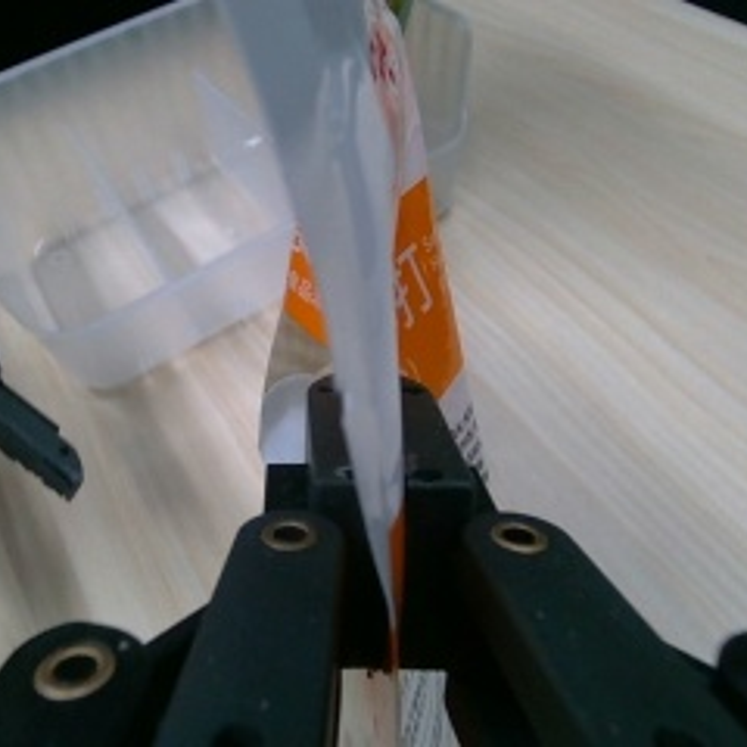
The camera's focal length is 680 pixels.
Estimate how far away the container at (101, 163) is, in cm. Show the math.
Physical size: about 16.5 cm
Edges: (55, 50), (179, 353)
Size in the image = sqrt((179 - 55)^2 + (353 - 50)^2) = 327 px
Distance from the camera = focal length * physical size / size in the image = 680 * 16.5 / 327 = 34.3 cm
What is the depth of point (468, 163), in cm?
38.4
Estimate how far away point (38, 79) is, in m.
0.33
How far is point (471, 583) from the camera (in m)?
0.07
